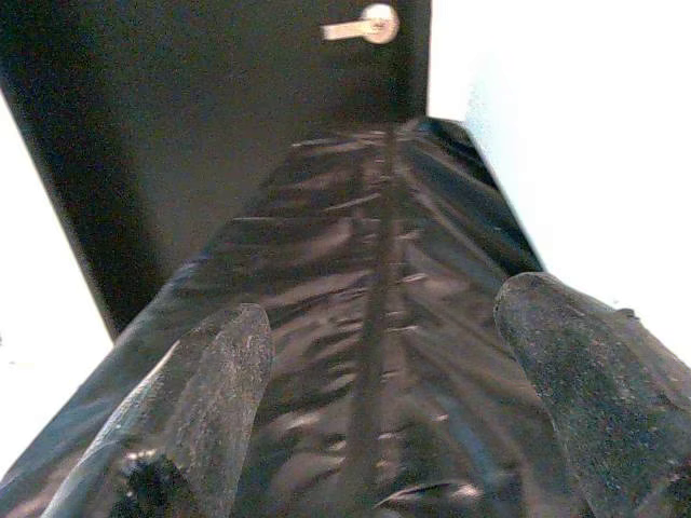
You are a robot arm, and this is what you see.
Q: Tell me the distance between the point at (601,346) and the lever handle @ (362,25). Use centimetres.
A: Just about 84.9 centimetres.
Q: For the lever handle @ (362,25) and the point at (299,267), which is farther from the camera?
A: The lever handle @ (362,25).
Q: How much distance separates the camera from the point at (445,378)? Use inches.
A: 9.3 inches.
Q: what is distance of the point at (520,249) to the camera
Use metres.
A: Around 0.346 metres.
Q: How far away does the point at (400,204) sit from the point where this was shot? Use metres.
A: Somewhere near 0.426 metres.
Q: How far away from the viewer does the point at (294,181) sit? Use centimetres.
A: Looks like 49.2 centimetres.
